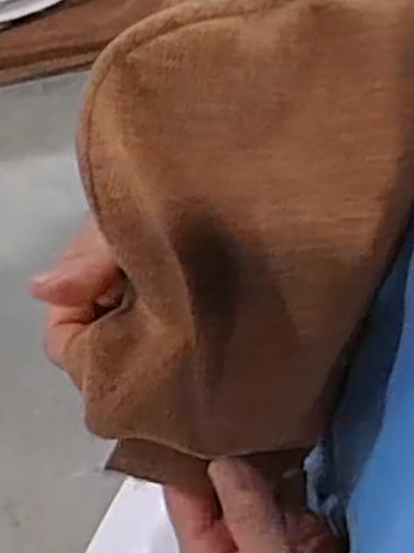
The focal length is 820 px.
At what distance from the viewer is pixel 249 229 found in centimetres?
34.3

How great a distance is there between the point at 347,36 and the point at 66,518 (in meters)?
0.477

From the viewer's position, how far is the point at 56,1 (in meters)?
0.801

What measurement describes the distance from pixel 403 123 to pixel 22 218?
54.9 cm

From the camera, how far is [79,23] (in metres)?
0.829

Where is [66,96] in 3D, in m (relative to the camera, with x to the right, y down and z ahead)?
(-0.155, -0.198, 0.900)

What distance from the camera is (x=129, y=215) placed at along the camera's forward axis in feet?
0.977

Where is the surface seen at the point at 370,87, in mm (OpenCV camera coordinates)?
(67, -78, 341)

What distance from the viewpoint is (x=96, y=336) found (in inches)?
13.19

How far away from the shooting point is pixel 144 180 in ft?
1.033

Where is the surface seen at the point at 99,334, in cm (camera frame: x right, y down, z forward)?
(-4.4, 2.4, 33.6)

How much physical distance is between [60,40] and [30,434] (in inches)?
15.85

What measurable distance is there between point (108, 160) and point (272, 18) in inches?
3.67

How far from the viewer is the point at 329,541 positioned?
1.426 feet

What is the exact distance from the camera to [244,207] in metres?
0.344

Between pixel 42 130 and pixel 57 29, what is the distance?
0.110 meters

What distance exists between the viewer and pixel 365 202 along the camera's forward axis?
1.116 ft

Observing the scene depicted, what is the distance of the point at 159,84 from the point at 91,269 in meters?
0.084
